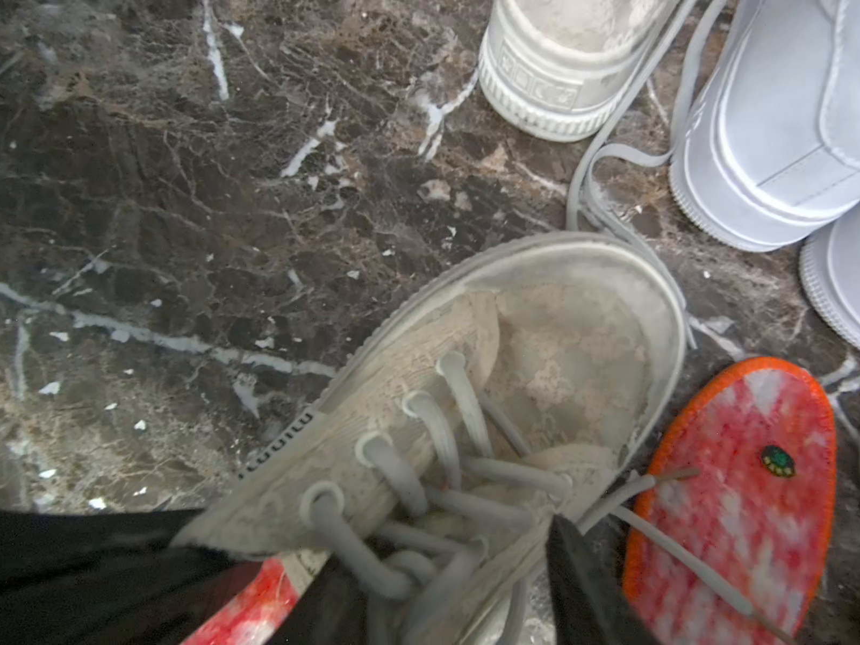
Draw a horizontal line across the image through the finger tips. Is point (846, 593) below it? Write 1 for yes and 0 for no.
1
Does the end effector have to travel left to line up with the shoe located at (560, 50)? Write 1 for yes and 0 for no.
0
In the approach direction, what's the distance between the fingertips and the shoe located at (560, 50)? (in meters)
0.124
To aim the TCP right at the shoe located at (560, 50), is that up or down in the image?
up
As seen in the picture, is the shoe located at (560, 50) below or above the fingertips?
above
